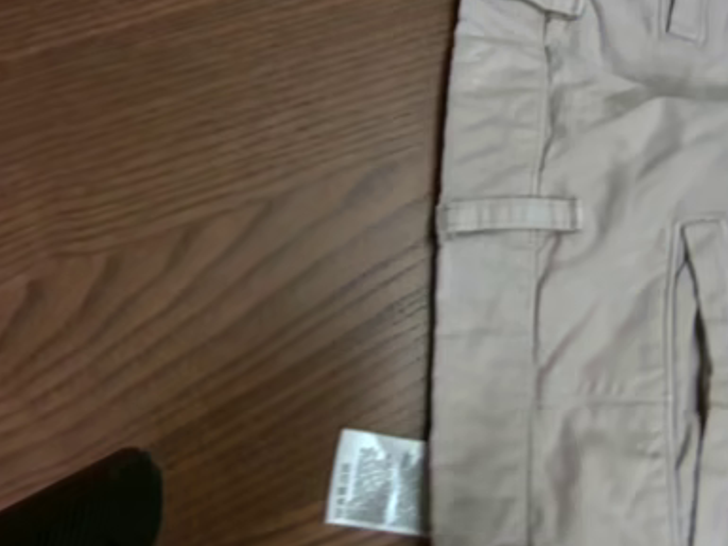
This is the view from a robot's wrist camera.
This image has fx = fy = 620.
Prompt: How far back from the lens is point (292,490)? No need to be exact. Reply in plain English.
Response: Maybe 24 centimeters.

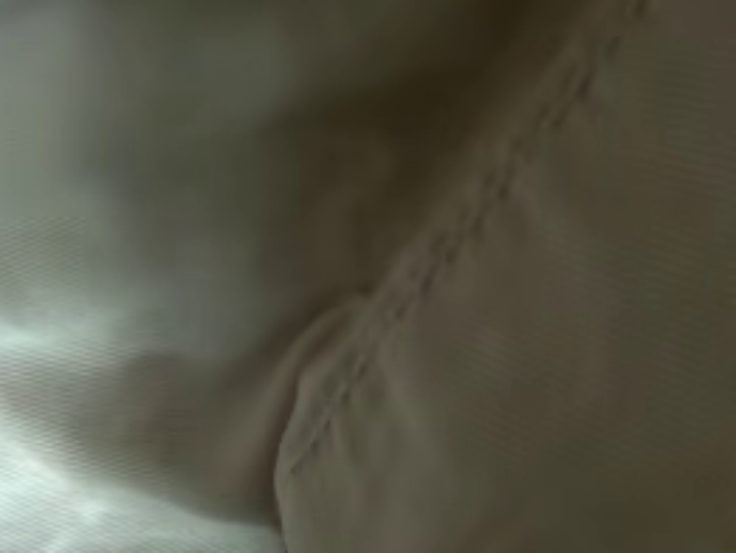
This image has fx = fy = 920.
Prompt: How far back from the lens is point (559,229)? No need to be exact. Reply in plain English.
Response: Maybe 8 centimeters.

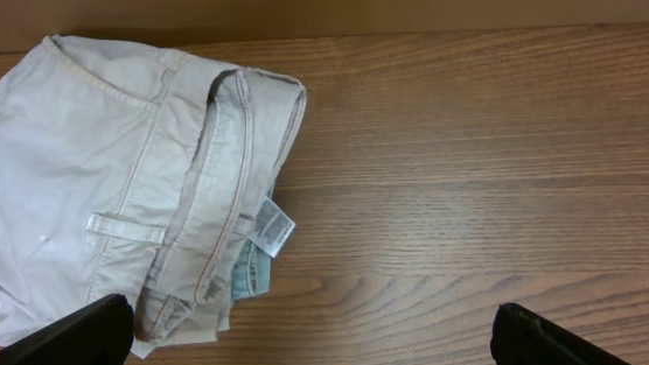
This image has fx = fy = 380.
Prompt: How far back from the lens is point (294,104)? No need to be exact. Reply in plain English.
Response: Maybe 30 centimeters.

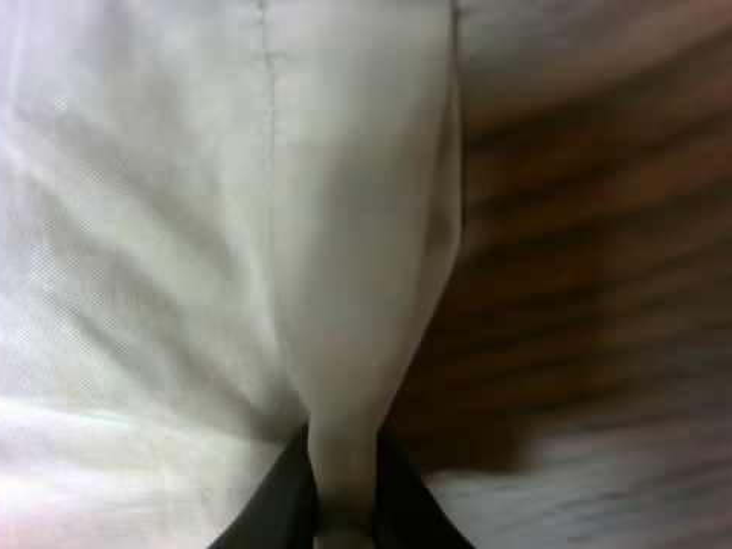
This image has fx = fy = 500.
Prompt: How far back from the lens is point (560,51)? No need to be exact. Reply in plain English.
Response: Maybe 7 centimeters.

